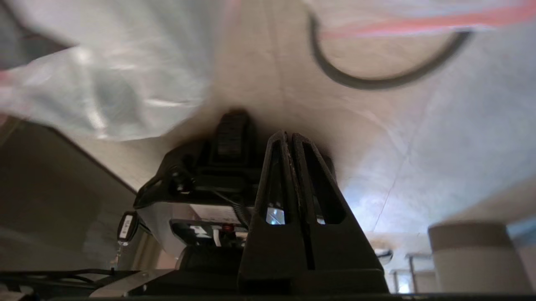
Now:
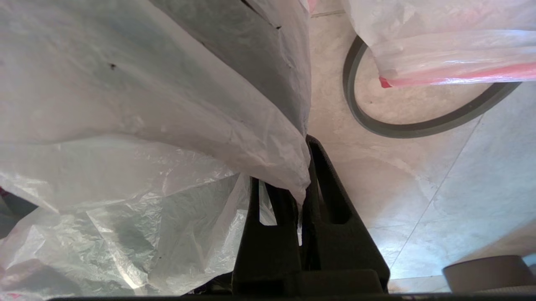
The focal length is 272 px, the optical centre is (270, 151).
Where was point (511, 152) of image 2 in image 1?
[473, 113]
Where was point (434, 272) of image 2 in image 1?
[420, 229]
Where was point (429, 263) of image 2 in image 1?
[414, 219]
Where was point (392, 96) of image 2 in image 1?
[354, 51]
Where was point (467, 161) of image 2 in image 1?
[434, 119]
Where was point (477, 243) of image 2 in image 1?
[458, 205]
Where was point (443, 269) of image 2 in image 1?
[427, 229]
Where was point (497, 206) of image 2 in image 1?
[471, 168]
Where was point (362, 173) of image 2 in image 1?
[337, 121]
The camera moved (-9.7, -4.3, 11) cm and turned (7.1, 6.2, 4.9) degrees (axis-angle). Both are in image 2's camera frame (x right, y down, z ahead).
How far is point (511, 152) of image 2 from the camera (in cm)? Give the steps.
Same point in image 1: (473, 113)
Lens distortion: small
Corrected for the turn = (473, 113) rotated by (-7.1, -6.2, -4.9) degrees = (426, 134)
Shift in x = 426 - 511 = -85 px
Pixels from centre = 426 - 270 = 156 px
Depth = (focal length × move right - pixels from centre × move ahead) / shift = (272 × (-9.7) - 156 × 11) / (-85) = (-2638.4 - 1716) / (-85) = -4354.4 / (-85) = 51.2 cm
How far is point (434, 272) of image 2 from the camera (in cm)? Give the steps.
Same point in image 1: (420, 229)
Lens distortion: small
Corrected for the turn = (420, 229) rotated by (-7.1, -6.2, -4.9) degrees = (396, 250)
Shift in x = 396 - 434 = -38 px
Pixels from centre = 396 - 270 = 126 px
Depth = (focal length × move right - pixels from centre × move ahead) / shift = (272 × (-9.7) - 126 × 11) / (-38) = (-2638.4 - 1386) / (-38) = -4024.4 / (-38) = 105.9 cm
